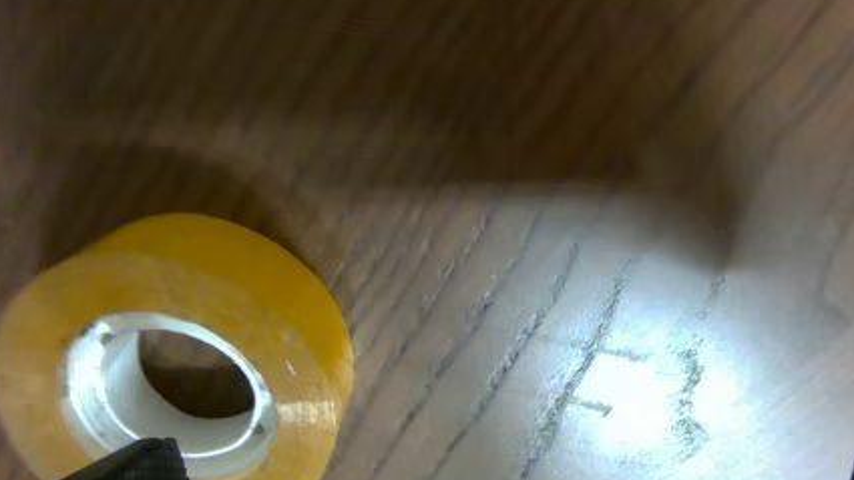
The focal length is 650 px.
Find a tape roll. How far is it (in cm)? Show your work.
Position in the image: (183, 274)
Endpoints: (12, 302), (336, 429)
Size in the image = √((336 - 12)² + (429 - 302)²) = 348 px
True size ≈ 5.3 cm
Distance from the camera = focal length × true size / size in the image = 650 × 5.3 / 348 = 9.9 cm
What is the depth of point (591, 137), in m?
0.110
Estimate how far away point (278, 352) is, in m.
0.102
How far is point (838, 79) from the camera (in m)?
0.107
